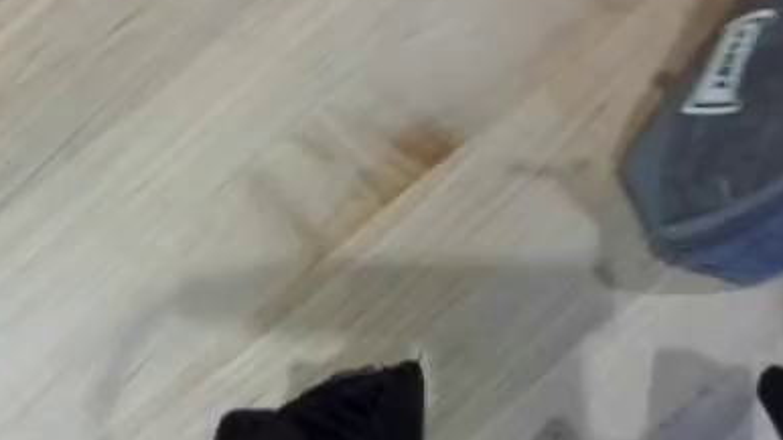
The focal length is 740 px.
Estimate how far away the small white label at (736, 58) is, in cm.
25.7
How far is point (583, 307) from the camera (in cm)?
29.4
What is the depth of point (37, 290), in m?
0.282
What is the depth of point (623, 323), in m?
0.295
